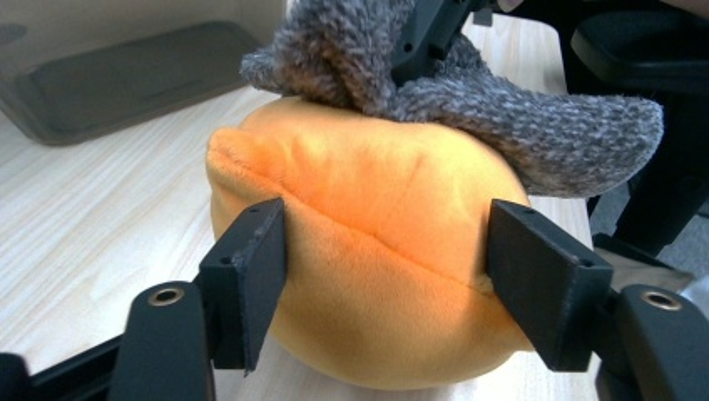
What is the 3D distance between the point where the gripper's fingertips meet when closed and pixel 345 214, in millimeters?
24

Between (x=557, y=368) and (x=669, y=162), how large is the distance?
0.411 metres

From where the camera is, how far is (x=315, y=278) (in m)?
0.093

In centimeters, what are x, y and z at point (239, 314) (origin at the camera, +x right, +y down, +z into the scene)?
(-2.1, 2.2, 6.8)

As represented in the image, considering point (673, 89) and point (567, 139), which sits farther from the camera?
point (673, 89)

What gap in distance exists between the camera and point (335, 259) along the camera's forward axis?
3.60 inches

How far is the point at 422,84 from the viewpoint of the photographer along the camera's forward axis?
0.119 m

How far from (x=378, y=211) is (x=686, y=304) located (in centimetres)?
6.0

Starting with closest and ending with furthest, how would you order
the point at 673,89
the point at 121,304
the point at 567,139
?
the point at 567,139, the point at 121,304, the point at 673,89

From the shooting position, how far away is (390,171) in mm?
91

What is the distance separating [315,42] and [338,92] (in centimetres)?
1.7

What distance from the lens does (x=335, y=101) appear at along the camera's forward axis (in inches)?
4.86

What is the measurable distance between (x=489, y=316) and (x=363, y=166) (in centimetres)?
5.1

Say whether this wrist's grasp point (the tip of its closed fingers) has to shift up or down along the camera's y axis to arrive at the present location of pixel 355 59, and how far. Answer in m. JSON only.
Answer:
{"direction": "up", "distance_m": 0.049}

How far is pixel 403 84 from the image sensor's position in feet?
0.391

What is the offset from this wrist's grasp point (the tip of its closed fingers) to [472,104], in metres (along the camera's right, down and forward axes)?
(0.028, -0.038, 0.004)

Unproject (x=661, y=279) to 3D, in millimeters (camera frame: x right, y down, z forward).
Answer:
(266, 69, 310)

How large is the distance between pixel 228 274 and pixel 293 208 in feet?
0.106

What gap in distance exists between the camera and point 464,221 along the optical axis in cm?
9.2

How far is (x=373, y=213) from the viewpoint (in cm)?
9.1

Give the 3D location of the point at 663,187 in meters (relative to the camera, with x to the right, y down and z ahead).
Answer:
(0.331, -0.013, 0.383)

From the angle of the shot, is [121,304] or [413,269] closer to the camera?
[413,269]

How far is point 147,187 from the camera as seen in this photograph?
22.3cm

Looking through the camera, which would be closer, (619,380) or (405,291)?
(619,380)

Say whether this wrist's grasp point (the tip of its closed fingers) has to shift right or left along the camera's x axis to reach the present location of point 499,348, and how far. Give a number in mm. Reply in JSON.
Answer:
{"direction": "right", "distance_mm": 27}

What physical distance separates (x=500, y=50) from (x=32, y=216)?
0.401 m

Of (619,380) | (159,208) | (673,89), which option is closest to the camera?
(619,380)
